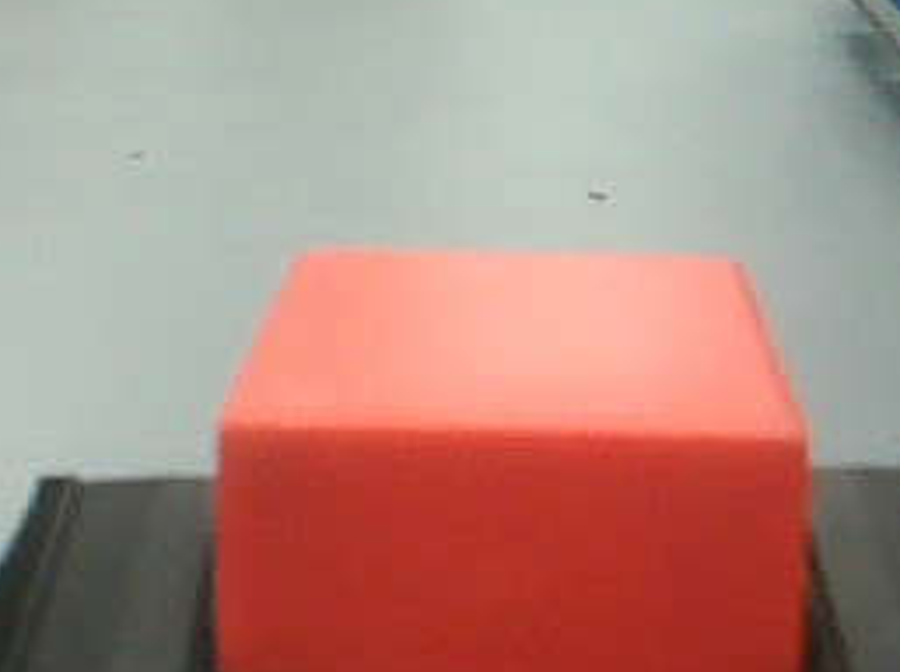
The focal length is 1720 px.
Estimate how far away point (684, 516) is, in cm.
9.6
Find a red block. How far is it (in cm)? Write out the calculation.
Pixel: (516, 477)
Edge pixels: (220, 598), (801, 608)
Size in the image = √((801 - 220)² + (608 - 598)²) = 581 px
Real size ≈ 3.3 cm
Depth = focal length · real size / size in the image = 1720 · 3.3 / 581 = 9.8 cm
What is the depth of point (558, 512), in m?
0.095
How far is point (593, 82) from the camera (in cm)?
297.9
